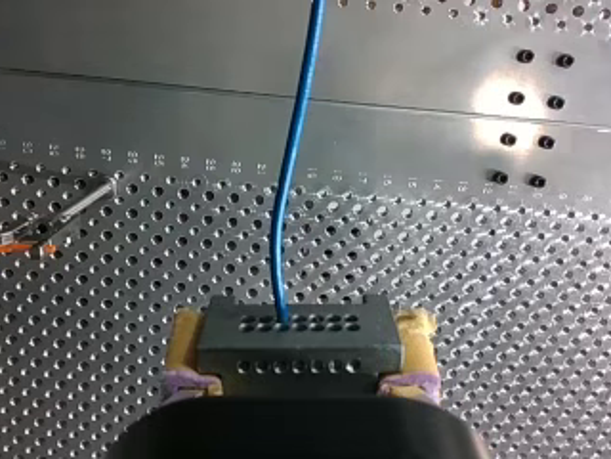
Operator: 90 cm: is pixel (610, 180) farther than that from the camera?
A) Yes
B) No
Robot: B)
Operator: need distance pixel (424, 186) to pixel (178, 287)
A) 48 cm
B) 10 cm
C) 105 cm
D) 22 cm
Robot: D)
Operator: i need the depth for pixel (424, 186)
A) 96 cm
B) 46 cm
Robot: B)
Operator: Looking at this photo, what's the depth of pixel (178, 287)?
A) 10 cm
B) 28 cm
C) 48 cm
D) 17 cm
Robot: C)
Operator: Tell me how far into the scene pixel (88, 431) sits, measured from the camera.
A) 18 cm
B) 51 cm
C) 30 cm
Robot: B)
